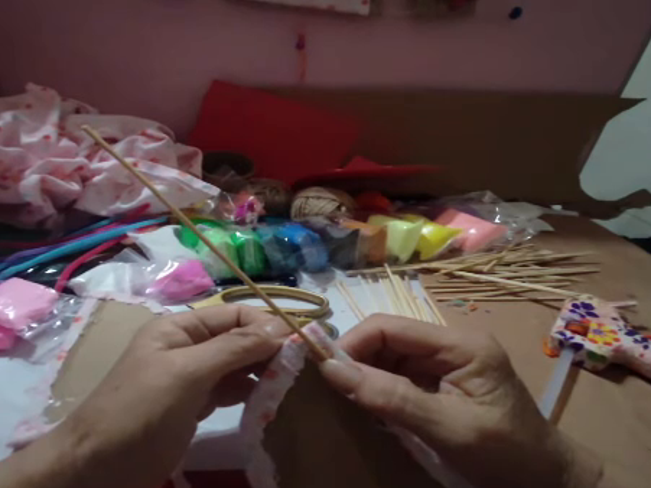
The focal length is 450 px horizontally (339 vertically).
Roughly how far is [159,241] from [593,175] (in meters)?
1.850

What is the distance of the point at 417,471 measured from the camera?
203 millimetres

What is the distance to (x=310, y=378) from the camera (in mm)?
202

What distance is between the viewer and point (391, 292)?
41.2 cm

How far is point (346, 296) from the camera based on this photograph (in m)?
0.403

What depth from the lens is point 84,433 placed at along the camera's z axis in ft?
0.497

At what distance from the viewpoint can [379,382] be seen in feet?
0.611

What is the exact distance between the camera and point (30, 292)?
1.022ft

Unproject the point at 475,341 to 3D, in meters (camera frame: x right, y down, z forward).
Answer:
(0.062, 0.054, 0.203)

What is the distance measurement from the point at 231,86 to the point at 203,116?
58 mm

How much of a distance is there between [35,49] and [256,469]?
582mm

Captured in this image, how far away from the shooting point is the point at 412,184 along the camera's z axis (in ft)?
2.015

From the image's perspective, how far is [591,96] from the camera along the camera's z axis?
614mm

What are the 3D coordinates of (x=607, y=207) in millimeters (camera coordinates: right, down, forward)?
(405, -73, 723)

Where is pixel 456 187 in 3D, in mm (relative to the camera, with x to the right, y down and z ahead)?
(172, -103, 637)
